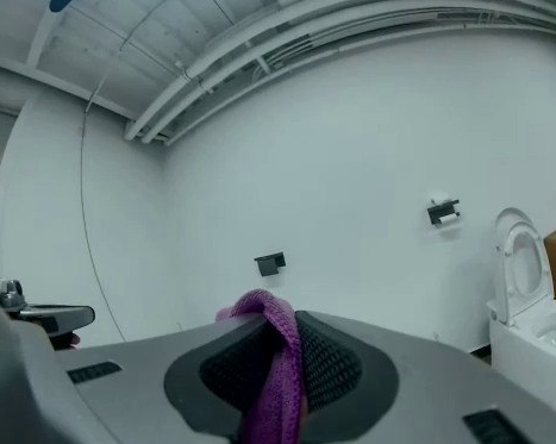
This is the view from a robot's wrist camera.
### Give the 3D distance separating the spot at (114, 199) and the spot at (295, 156). (Unit: m)
roughly 1.68m

### Depth comparison between the spot at (295, 156) and the spot at (201, 181): which is farther?
Looks like the spot at (201, 181).

### What is the depth value of the spot at (114, 199), in m?
It's about 1.36m away.

### Need depth of the spot at (326, 160) from the camera. (Unit: m)
The spot at (326, 160) sits about 1.20m away.

### Judging by depth only, is the spot at (394, 77) nearer to the viewer than the spot at (187, 166)? (Y/N)
Y

